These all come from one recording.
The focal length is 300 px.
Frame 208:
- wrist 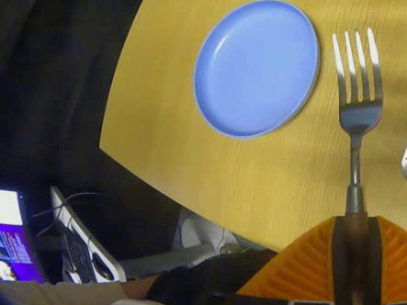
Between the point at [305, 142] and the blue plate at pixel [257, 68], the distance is 13.5 centimetres.
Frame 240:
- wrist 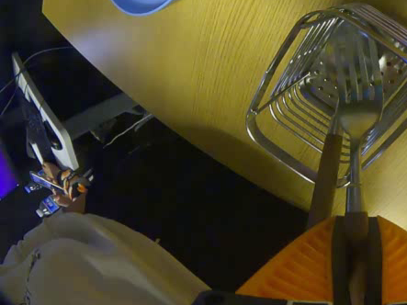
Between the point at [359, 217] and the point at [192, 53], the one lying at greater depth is the point at [192, 53].
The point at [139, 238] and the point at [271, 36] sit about 27.2 centimetres from each other.
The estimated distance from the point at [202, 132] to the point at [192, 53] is 11.3 centimetres.
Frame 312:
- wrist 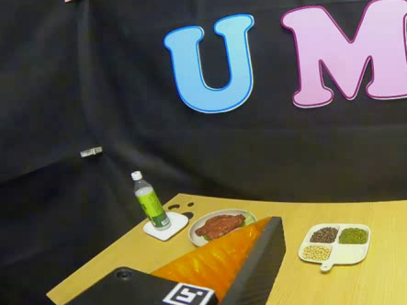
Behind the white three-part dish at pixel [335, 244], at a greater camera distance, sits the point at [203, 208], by 42.2 centimetres.
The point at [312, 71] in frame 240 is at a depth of 20.9 centimetres.
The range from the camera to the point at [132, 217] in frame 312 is 136.3 centimetres.
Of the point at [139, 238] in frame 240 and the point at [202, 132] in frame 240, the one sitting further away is the point at [202, 132] in frame 240.
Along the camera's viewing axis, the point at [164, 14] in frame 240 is 31.2 centimetres out.
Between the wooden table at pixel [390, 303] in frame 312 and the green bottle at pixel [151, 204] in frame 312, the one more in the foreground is the wooden table.
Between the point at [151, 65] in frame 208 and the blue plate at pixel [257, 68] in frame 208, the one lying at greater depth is the point at [151, 65] in frame 208.
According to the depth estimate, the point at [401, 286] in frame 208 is 7.0 centimetres from the camera.
